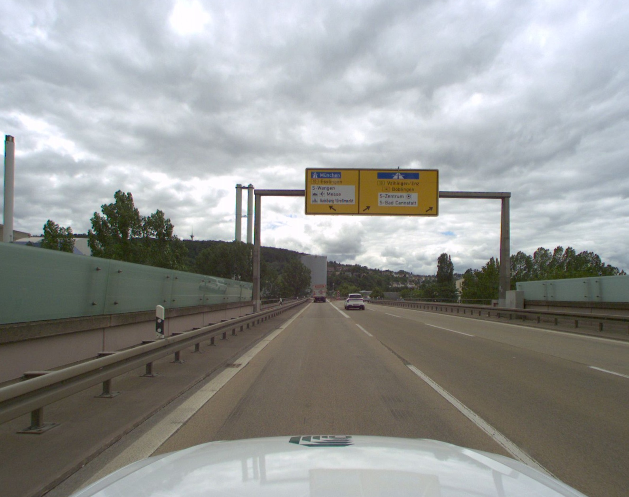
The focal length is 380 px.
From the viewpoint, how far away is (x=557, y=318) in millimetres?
17929

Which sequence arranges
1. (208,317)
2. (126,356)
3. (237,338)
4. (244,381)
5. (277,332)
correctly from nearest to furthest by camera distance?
(126,356)
(244,381)
(237,338)
(208,317)
(277,332)

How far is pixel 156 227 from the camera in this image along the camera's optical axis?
1051 inches

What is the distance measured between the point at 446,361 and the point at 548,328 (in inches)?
393

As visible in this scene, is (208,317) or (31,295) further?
(208,317)

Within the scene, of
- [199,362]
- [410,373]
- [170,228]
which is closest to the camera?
[410,373]

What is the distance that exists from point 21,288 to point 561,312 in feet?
57.9

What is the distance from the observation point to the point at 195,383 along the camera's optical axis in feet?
20.6

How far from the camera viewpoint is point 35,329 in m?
5.09

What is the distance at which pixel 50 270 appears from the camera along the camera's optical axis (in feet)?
18.2

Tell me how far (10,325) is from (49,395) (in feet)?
6.12

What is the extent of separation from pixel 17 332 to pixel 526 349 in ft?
34.7

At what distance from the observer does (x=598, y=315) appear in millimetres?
13468

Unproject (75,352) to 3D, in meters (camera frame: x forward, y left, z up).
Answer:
(6.06, 3.87, -1.66)

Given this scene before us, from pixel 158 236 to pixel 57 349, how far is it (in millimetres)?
22420

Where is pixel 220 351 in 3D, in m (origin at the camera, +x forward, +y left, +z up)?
(9.57, 2.40, -2.59)

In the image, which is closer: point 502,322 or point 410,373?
point 410,373

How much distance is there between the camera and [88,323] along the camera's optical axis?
20.6 ft

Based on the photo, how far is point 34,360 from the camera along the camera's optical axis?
17.0 ft

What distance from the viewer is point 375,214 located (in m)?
23.3

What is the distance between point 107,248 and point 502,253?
80.9ft

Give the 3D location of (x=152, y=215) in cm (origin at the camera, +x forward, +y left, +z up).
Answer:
(2662, 1105, 216)

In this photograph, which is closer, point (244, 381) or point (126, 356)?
point (126, 356)
